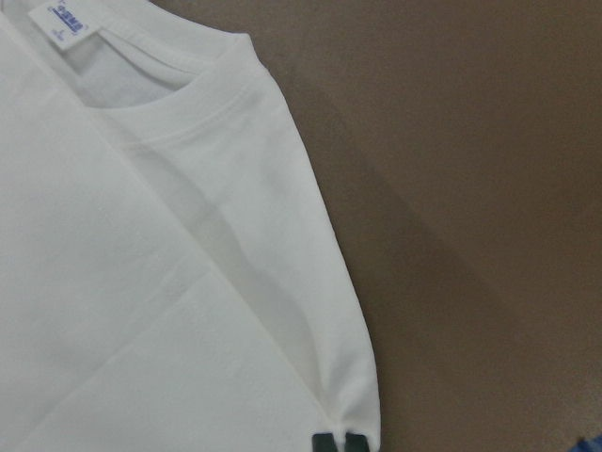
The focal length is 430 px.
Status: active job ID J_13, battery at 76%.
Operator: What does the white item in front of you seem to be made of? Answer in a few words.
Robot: Soft fabric
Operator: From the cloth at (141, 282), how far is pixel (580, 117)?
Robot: 0.234 meters
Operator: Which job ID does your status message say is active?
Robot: The active job ID is J_13.
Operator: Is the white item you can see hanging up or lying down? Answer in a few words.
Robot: Lying down
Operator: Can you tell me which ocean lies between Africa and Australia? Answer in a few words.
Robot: The Indian Ocean
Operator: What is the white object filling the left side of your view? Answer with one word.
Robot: T-shirt
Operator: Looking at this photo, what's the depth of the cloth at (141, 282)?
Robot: 0.218 meters
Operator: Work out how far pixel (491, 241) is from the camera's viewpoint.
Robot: 0.212 meters
